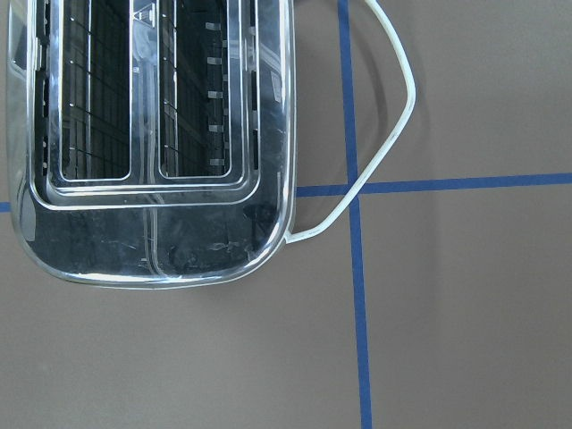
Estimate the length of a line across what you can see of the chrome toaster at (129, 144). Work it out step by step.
Physical size ≈ 15.3 cm
Edge pixels: (6, 144), (294, 144)
Apparent size = 294 − 6 = 288 px
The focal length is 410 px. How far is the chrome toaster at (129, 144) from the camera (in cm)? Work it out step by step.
Depth = focal length × physical size / apparent size = 410 × 15.3 / 288 = 21.8 cm
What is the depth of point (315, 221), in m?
0.392
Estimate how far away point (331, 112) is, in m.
0.397
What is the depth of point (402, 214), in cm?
38.9
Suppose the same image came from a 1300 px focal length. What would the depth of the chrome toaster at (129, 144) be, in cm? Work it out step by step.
Depth = focal length × physical size / apparent size = 1300 × 15.3 / 288 = 69.1 cm
